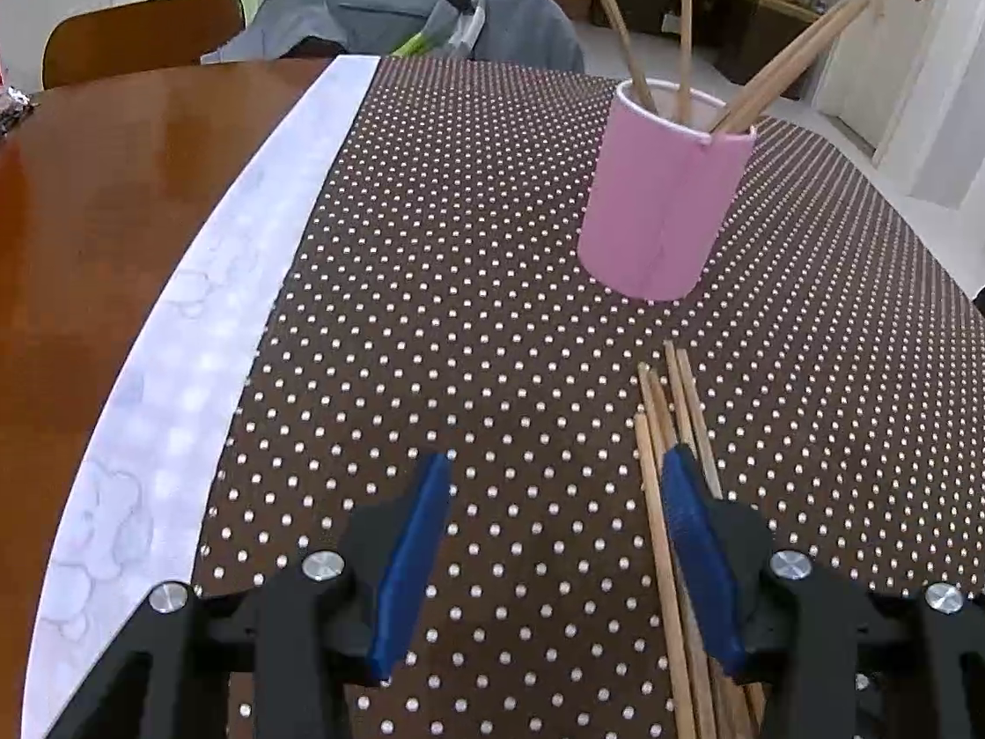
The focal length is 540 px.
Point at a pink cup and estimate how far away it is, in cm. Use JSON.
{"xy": [667, 181], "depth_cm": 25.8}
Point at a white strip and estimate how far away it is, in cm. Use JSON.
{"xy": [129, 528], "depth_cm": 15.4}
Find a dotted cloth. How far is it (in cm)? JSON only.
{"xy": [437, 313], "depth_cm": 27.2}
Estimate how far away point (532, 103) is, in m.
0.509
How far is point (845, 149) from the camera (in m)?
2.855
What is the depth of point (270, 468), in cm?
19.2
